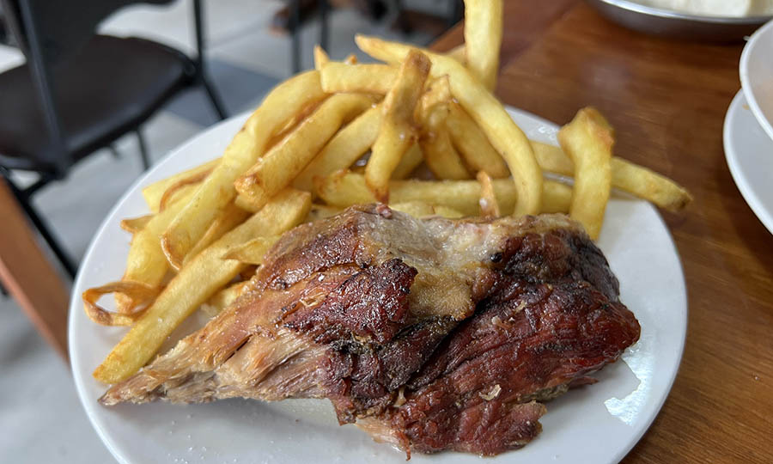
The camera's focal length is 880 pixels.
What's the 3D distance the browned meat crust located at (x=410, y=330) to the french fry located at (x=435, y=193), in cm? 8.4 centimeters
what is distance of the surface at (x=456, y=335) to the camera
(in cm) 30.8 centimeters
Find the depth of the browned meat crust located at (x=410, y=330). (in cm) 30.2 centimeters
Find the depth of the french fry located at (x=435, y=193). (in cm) 36.9 centimeters
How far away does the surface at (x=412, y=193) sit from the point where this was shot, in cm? 36.9 centimeters
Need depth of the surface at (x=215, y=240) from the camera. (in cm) 35.9 centimeters
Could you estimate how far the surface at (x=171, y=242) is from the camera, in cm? 33.5 centimeters
